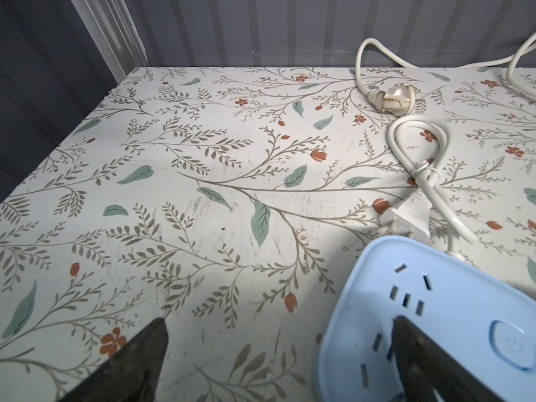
If this photo were mirrored horizontally, would the plug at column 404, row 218 appear to the right or left of the button at column 512, row 344? Answer: Right
To bring the plug within the gripper's grasp, should the gripper travel toward the camera image's left side? Answer: No
With scissors working down from the picture's top, which of the button at column 512, row 344 or the plug do they reach first? Answer: The plug
To bring the camera into contact with one of the plug or the button at column 512, row 344, which needs more travel? Answer: The plug
If paint floods the photo upward from the bottom, does the button at column 512, row 344 stay clear of it longer than the plug? Answer: No
